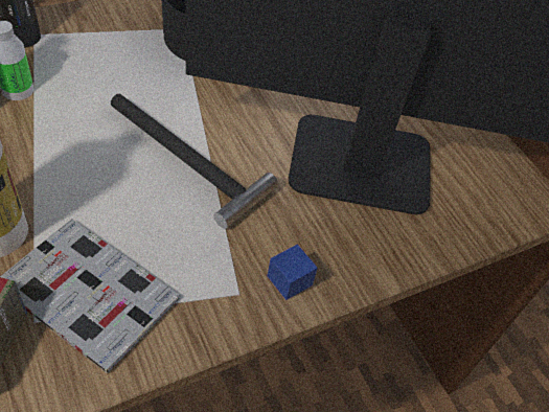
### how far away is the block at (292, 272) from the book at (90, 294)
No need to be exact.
10 inches

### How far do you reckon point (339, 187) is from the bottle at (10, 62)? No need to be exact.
21 inches

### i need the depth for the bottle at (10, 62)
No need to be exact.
38 inches

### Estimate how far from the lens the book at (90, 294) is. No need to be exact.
32 inches

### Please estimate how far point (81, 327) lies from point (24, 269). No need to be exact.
5 inches

